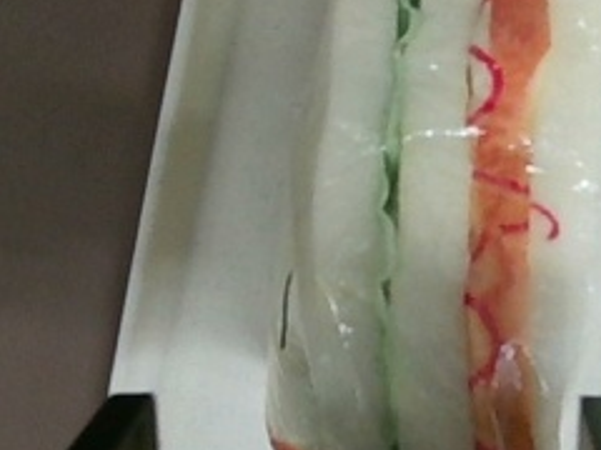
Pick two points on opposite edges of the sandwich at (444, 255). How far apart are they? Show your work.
Real size ~ 4.6 cm
Edge pixels: (296, 247), (581, 263)
Size in the image = sqrt((581 - 296)**2 + (263 - 247)**2) = 285 px
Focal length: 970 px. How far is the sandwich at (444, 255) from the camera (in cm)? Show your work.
Distance = focal length * real size / size in the image = 970 * 4.6 / 285 = 15.7 cm
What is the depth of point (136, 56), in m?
0.218
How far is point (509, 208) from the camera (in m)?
0.154
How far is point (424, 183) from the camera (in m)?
0.155
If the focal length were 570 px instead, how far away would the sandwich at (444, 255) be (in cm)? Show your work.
Distance = focal length * real size / size in the image = 570 * 4.6 / 285 = 9.2 cm
